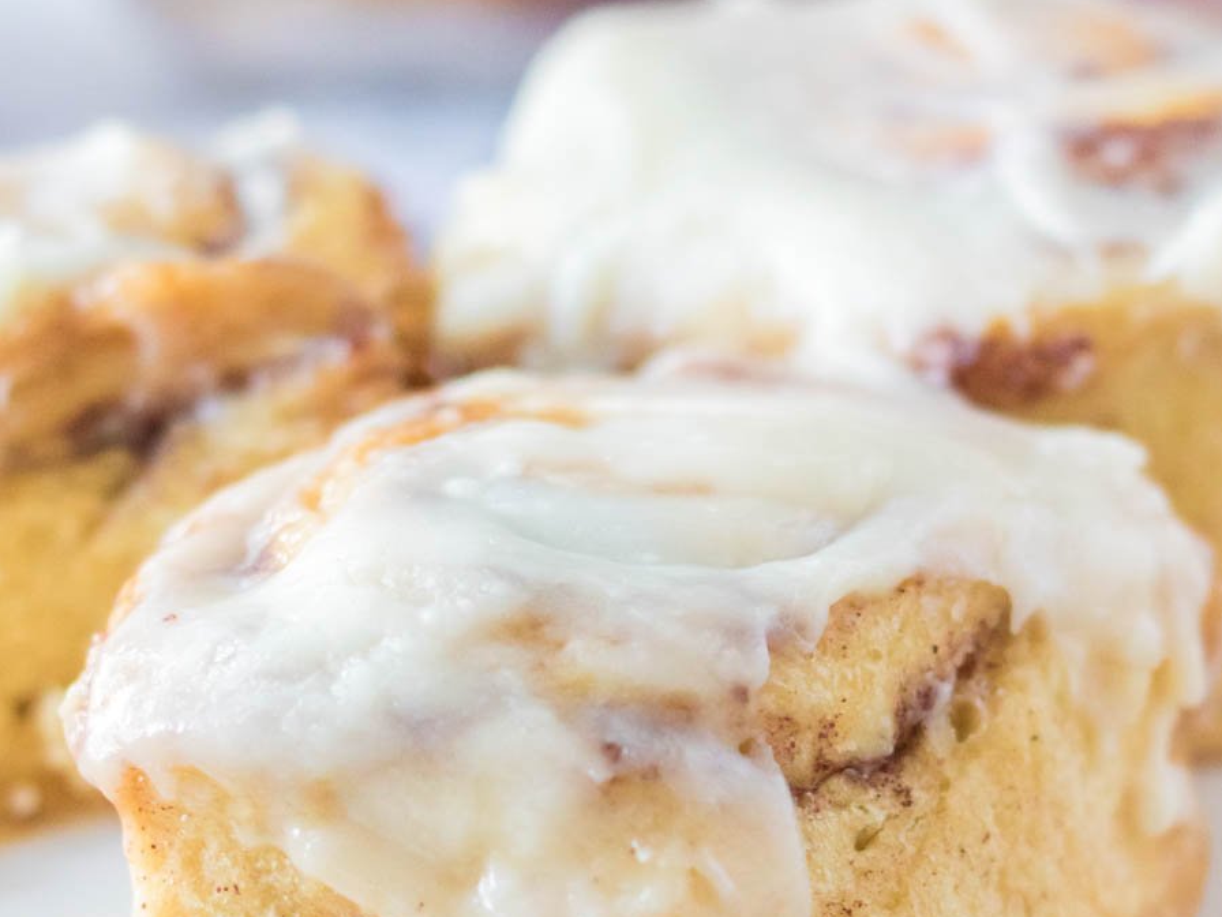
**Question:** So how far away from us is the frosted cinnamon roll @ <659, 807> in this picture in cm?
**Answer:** 28.7 centimeters

